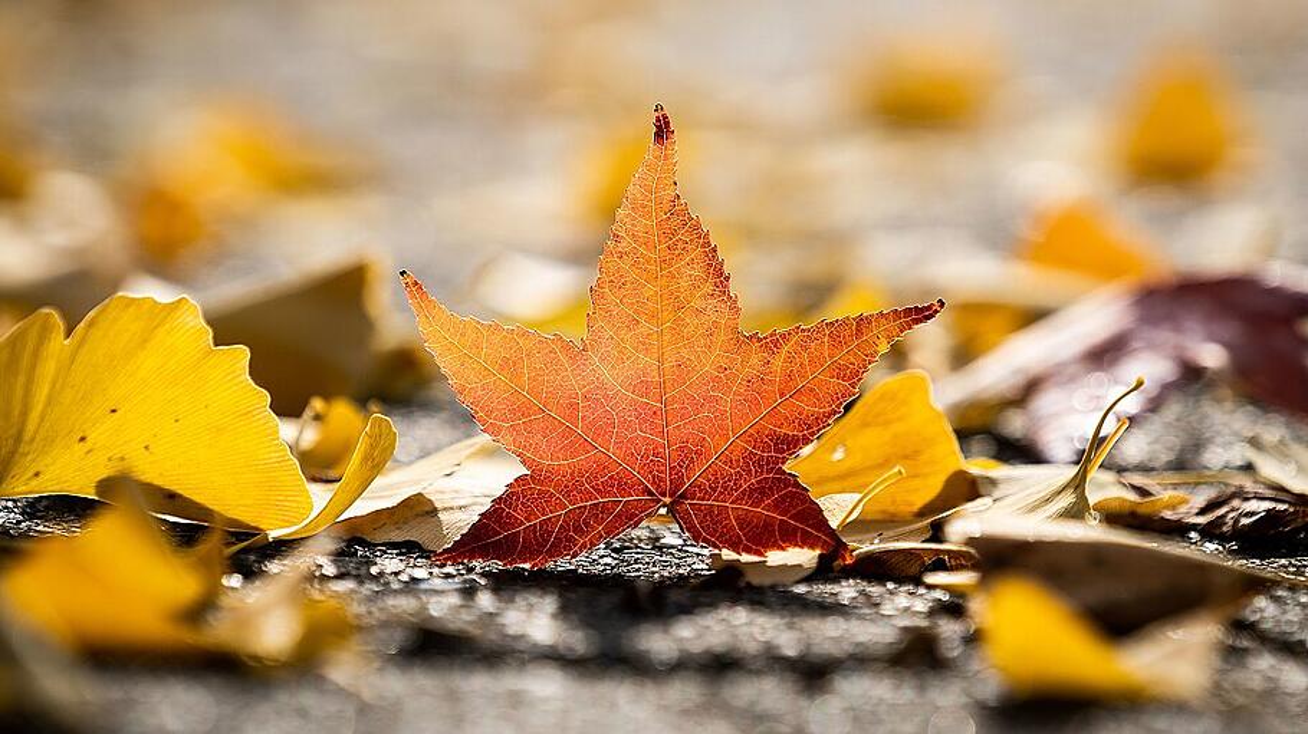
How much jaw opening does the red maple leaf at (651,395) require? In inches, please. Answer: About 3.2in across.
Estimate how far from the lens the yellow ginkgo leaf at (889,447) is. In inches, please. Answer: 18.0in or so.
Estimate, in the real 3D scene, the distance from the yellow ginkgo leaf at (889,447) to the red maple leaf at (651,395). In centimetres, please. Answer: Around 6.0cm.
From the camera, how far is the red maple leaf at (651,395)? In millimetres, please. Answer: It's roughly 417mm from the lens.
